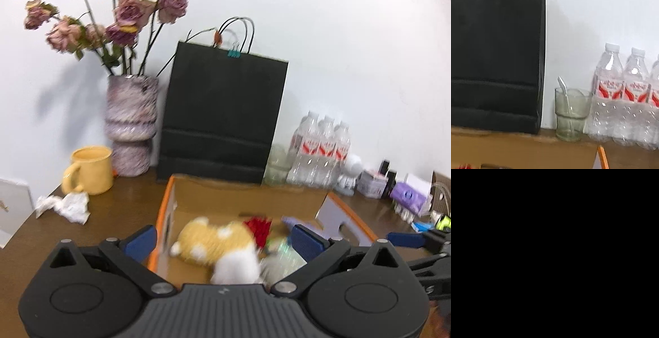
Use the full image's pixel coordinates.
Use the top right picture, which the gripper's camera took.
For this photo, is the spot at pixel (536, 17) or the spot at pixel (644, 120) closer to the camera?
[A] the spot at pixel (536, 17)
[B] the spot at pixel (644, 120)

[A]

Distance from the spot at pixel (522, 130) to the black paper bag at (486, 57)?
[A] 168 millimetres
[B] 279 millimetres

[A]

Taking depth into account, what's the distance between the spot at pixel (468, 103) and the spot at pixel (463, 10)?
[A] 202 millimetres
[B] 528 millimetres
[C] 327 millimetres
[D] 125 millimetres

[A]

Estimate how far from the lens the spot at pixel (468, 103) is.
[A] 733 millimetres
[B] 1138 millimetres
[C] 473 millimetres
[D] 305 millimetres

[C]

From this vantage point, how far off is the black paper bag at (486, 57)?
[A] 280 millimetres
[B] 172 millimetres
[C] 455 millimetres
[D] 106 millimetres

[C]

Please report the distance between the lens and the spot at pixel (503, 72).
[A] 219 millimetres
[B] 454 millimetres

[B]

